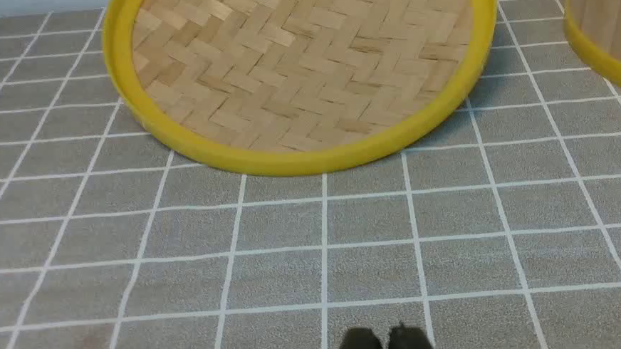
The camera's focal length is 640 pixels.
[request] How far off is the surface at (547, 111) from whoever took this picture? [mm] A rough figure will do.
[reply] 405
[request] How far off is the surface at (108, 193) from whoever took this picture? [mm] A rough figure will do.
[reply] 384
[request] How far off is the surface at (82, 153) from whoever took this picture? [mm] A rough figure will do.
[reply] 418
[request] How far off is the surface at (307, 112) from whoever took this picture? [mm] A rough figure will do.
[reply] 406
